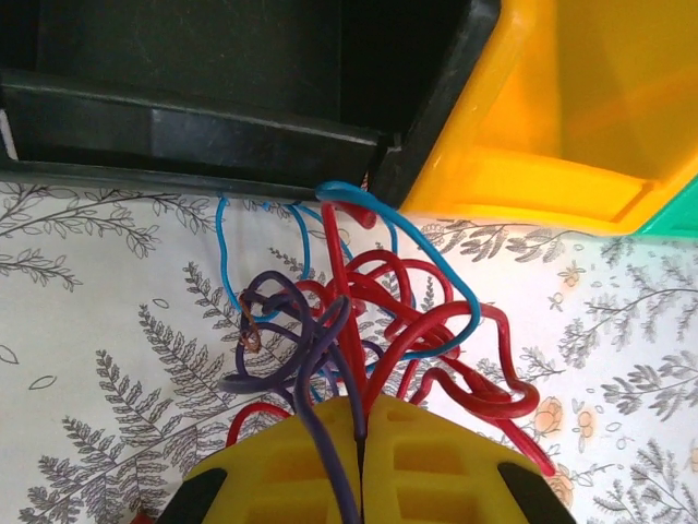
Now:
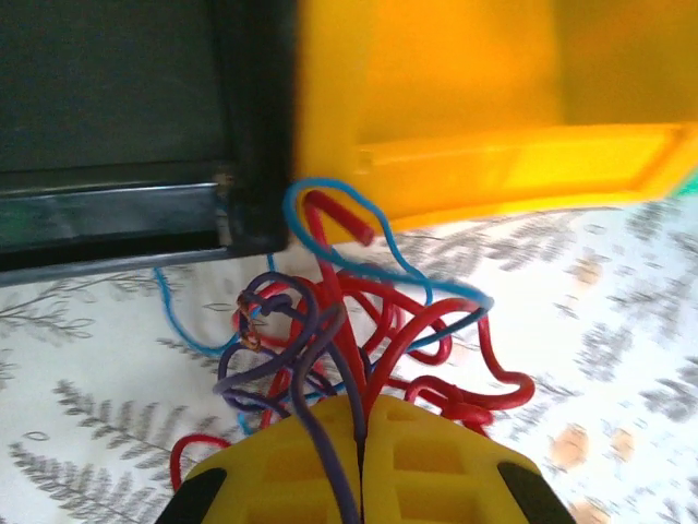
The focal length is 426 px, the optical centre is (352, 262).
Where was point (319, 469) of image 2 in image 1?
on the gripper
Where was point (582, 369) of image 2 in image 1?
[563, 354]
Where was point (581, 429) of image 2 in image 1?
[558, 402]
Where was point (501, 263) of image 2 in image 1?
[515, 256]
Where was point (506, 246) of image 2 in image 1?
[519, 243]
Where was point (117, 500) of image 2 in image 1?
[208, 377]
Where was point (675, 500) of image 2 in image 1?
[621, 482]
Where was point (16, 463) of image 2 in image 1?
[139, 323]
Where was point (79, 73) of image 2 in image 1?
[258, 38]
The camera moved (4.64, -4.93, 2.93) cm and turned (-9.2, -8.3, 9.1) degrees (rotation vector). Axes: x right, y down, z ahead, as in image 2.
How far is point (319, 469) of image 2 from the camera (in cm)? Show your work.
Same point in image 1: it moves with the camera, so can't triangulate
Depth by eye ≈ 7.4 cm
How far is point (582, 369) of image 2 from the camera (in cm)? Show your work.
Same point in image 1: (563, 354)
Lens distortion: small
Corrected for the turn = (563, 354) rotated by (9.2, 8.3, -9.1) degrees = (650, 248)
Disparity in y = 248 - 369 = -121 px
Pixels from centre = 248 - 262 = -14 px
Depth = (focal length × move down - pixels from centre × move ahead) / disparity = (426 × (-4.93) - (-14) × 2.93) / (-121) = (-2100.18 - (-41.02)) / (-121) = -2059.16 / (-121) = 17.0 cm
